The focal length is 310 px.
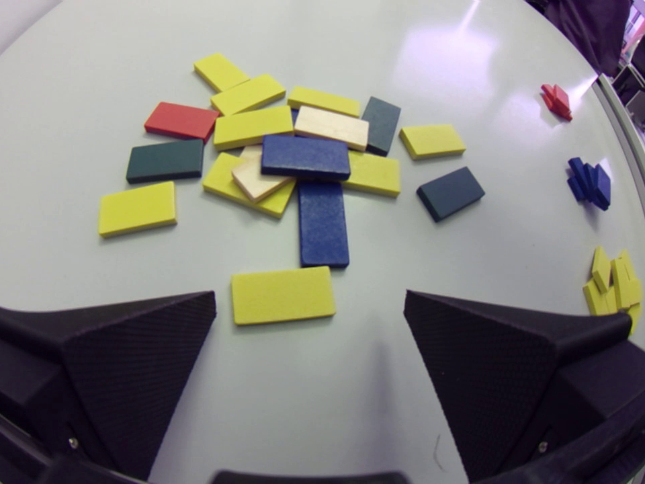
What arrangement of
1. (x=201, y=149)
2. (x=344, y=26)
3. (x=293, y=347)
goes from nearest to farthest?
1. (x=293, y=347)
2. (x=201, y=149)
3. (x=344, y=26)

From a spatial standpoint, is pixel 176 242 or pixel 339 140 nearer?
pixel 176 242

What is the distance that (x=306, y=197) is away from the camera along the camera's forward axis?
141 mm

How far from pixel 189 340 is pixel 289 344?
0.04 metres

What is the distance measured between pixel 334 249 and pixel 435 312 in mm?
59

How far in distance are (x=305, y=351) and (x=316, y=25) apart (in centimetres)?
24.6

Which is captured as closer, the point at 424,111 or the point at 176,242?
the point at 176,242

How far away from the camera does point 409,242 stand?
14.8cm

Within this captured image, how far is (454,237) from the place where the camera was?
0.15 m

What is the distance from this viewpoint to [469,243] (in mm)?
154

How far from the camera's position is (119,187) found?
132 millimetres

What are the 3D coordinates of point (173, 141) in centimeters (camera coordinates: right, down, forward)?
(-8.2, -5.4, 14.7)

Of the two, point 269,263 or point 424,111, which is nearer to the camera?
point 269,263

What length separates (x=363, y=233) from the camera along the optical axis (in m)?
0.15

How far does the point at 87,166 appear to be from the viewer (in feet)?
0.44

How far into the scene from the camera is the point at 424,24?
0.814ft

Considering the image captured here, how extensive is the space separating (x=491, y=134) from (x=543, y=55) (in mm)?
316

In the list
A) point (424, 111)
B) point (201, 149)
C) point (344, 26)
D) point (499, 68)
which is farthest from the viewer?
point (499, 68)

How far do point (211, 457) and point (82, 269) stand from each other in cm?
10.5

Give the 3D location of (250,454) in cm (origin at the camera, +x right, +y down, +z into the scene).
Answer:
(-2.8, 8.8, 10.1)

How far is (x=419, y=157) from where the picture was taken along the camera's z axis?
0.17 m

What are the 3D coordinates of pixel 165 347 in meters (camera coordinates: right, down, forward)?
(-0.042, 0.030, 0.072)

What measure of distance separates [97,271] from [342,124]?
0.15 m
